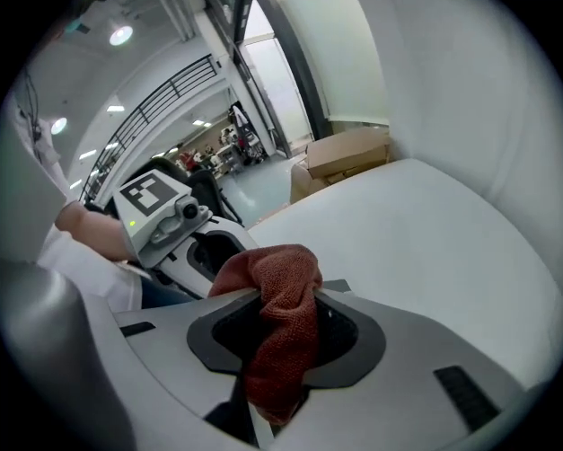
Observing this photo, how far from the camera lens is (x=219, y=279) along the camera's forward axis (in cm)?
11.4

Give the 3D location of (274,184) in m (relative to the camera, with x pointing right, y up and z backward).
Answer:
(-0.127, 0.716, -2.319)

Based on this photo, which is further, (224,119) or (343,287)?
(224,119)

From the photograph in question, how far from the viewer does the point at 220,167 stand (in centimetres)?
382.2

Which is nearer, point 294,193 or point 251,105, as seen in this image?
point 294,193

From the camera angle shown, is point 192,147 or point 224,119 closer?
point 224,119

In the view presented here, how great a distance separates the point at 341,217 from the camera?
0.925ft

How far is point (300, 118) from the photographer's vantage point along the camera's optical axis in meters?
2.273

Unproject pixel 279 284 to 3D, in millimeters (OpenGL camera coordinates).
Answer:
(-1, -41, -90)

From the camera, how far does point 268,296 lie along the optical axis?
0.087m

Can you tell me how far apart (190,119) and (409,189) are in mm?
5257

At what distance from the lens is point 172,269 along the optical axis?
0.366ft

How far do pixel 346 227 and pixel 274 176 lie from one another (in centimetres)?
249.2

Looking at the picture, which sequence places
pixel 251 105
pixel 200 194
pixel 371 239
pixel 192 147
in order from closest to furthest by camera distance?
pixel 371 239, pixel 200 194, pixel 251 105, pixel 192 147

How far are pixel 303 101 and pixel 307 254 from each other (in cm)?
151.6

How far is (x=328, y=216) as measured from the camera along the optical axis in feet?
0.987

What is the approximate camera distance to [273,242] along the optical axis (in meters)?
0.315

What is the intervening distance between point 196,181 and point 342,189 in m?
0.521

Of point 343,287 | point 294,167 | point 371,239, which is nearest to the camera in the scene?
point 343,287

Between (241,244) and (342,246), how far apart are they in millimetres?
180

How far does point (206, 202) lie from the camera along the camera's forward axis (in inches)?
22.84

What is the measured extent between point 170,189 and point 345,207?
1.072ft

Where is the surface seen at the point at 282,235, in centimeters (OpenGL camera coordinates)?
(0.2, -2.4, -31.7)
